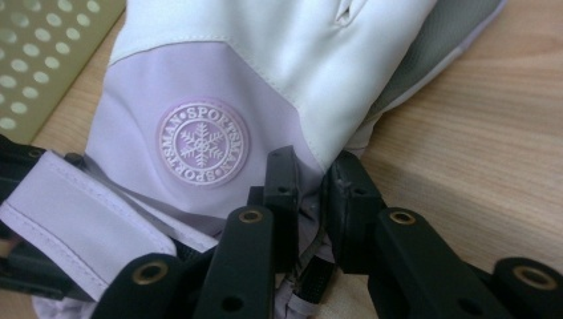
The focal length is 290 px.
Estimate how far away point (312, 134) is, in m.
0.093
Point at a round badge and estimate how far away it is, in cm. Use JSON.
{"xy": [202, 133], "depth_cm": 8.7}
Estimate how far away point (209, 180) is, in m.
0.089
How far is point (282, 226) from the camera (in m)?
0.076
